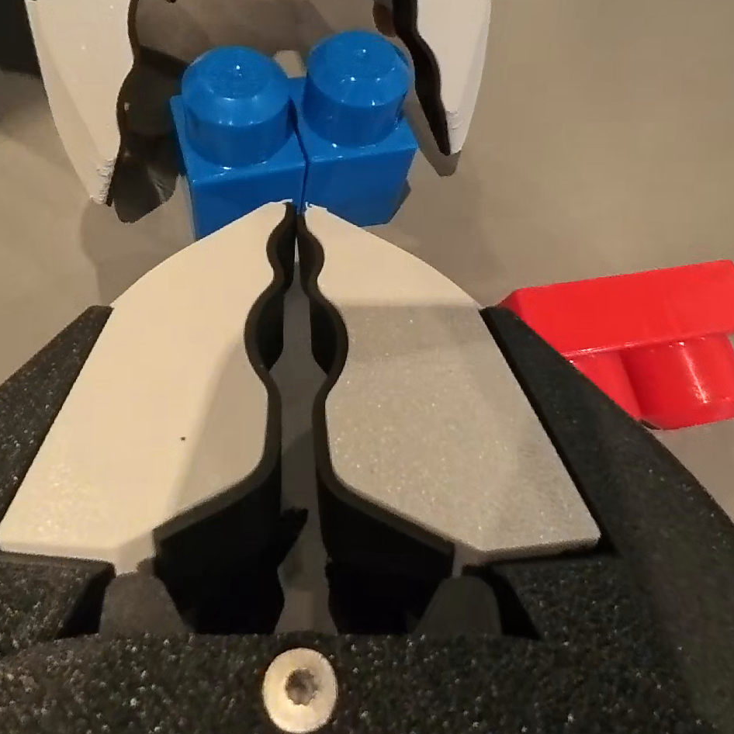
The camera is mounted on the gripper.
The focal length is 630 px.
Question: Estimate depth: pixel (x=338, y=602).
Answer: 16.1 centimeters

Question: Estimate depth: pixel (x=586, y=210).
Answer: 21.7 centimeters

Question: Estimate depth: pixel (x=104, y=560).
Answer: 6.3 centimeters

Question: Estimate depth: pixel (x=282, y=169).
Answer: 15.6 centimeters

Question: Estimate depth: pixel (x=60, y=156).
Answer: 18.6 centimeters

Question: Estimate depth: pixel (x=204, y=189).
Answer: 15.2 centimeters

